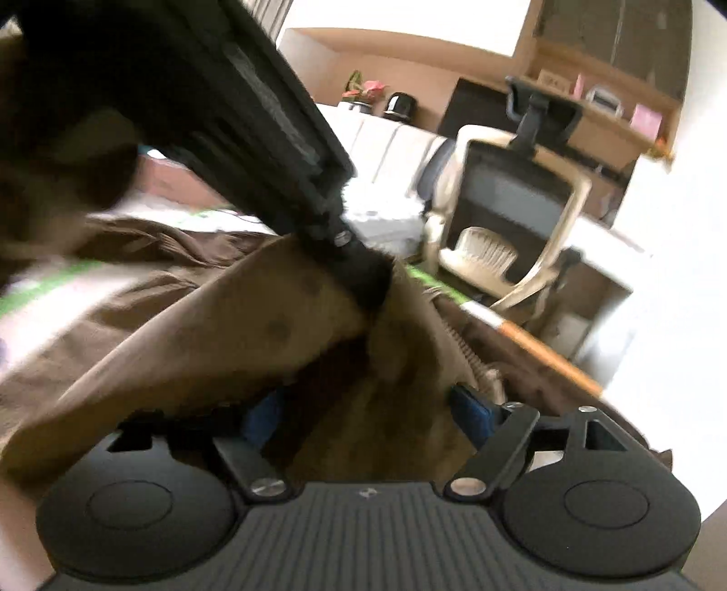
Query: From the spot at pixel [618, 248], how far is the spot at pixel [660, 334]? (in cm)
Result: 71.7 centimeters
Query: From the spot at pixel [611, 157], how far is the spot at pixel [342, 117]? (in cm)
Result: 138.8 centimeters
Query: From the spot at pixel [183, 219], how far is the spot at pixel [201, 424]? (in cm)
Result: 48.6 centimeters
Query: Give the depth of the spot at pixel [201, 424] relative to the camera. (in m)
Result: 0.079 meters
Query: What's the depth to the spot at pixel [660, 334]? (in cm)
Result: 63.9 centimeters
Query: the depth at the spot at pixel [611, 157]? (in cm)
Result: 125.5 centimeters
